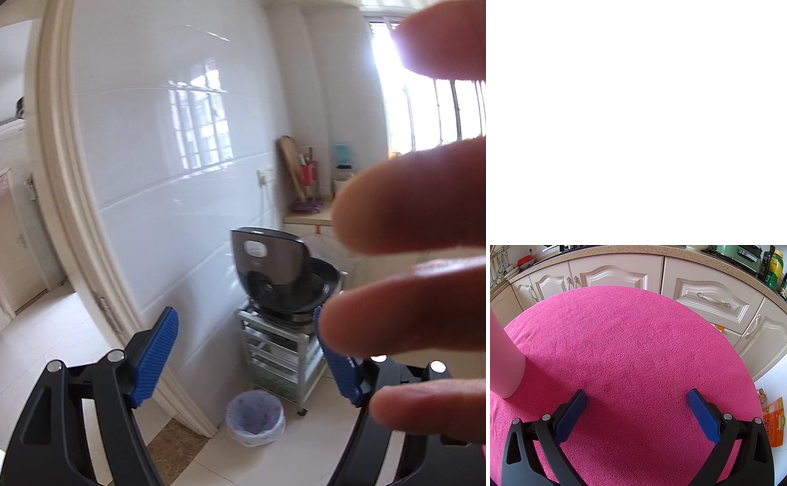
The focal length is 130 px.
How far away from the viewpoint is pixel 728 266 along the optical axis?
0.726ft

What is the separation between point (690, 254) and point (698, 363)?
0.355 m

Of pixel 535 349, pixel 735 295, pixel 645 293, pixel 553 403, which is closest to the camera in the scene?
pixel 553 403

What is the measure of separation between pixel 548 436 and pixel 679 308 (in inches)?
8.90

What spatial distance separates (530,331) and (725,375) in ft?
1.018

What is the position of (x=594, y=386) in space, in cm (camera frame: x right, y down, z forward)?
(-4.3, 2.1, 11.7)

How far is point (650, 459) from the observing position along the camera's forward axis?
84 millimetres

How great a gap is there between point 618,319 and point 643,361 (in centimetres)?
7.6

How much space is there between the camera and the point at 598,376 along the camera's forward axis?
12.3 cm

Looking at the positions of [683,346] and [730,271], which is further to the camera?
[730,271]

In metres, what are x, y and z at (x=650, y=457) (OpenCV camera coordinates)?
(0.010, 0.077, 0.085)

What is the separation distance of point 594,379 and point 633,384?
39 mm

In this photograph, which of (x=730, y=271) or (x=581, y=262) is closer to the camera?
(x=730, y=271)

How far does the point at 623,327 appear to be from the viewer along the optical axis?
6.25 inches

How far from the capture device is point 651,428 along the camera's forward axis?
0.324ft

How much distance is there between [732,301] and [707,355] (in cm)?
38.1

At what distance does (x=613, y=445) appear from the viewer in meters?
0.090

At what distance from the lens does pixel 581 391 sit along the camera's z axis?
4.01 inches

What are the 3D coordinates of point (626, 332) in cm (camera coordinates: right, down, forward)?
(-1.5, -4.1, 15.4)

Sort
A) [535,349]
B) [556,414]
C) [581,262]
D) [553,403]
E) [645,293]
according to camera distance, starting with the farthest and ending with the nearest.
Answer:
[581,262], [645,293], [535,349], [553,403], [556,414]

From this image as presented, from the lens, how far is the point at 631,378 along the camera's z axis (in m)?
0.122

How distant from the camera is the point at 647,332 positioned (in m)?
0.155

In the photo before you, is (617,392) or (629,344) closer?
(617,392)
